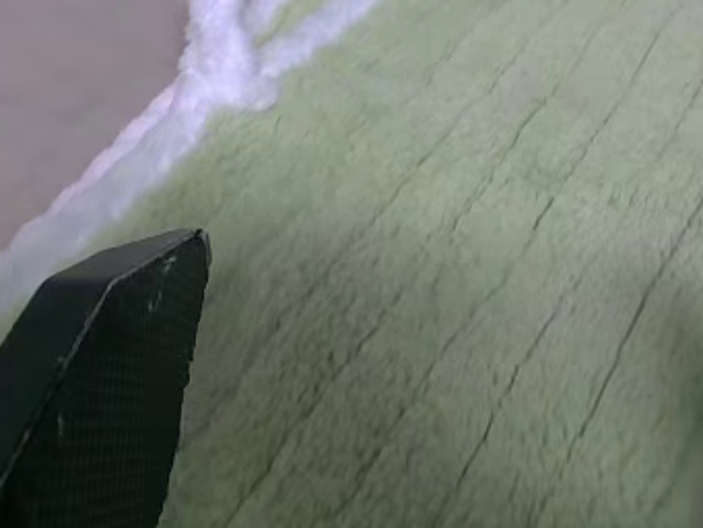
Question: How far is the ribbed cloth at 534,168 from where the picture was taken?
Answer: About 141 mm

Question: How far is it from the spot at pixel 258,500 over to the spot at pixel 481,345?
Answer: About 37 mm

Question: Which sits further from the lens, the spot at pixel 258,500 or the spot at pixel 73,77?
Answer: The spot at pixel 73,77

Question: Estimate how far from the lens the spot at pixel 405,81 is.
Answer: About 155 mm

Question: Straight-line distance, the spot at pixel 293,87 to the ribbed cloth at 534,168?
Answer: About 48 mm

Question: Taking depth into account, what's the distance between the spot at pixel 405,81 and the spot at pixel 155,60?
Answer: About 54 mm

